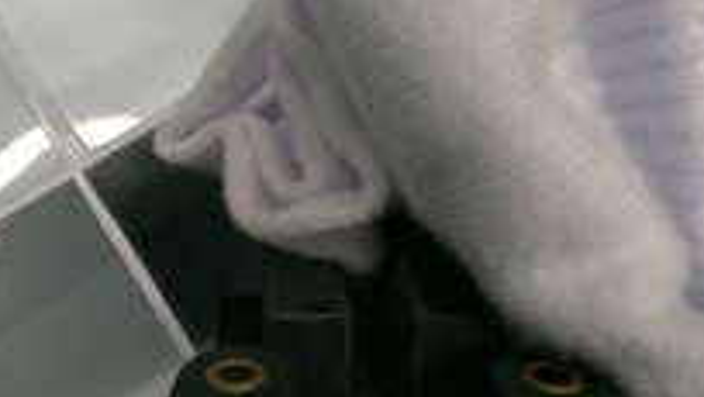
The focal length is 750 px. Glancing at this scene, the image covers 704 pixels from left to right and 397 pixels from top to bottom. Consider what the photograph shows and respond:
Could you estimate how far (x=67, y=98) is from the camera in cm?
22.9

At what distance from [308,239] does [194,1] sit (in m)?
0.17

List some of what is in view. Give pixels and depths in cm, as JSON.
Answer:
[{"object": "white sock", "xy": [509, 126], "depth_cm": 7.8}]

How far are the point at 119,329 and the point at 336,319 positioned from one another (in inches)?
6.19

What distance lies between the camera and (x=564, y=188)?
78 mm

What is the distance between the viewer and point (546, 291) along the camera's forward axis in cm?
7.8

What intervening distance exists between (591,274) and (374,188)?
2.6cm

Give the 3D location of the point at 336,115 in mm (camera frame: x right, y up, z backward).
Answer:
(-2, 10, -92)

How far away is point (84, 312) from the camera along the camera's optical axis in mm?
218

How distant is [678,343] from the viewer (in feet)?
0.25

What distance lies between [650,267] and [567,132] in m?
0.02

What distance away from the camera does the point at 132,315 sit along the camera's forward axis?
0.22 m

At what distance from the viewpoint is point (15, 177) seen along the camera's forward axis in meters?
0.22

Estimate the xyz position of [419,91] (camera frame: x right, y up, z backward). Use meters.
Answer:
(0.007, 0.011, -0.080)

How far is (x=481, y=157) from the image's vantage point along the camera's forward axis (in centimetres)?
7.8
